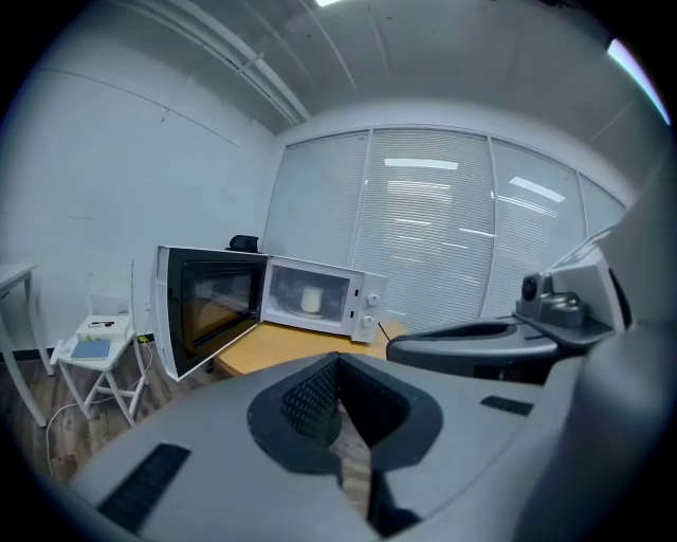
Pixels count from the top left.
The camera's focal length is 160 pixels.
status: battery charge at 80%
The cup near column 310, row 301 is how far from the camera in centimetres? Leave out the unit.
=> 63
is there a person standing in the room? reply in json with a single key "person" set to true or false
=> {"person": false}
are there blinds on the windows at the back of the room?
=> yes, there are
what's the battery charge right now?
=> the battery charge is at 80%.
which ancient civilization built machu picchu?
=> the inca
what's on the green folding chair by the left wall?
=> the chair is white, not green
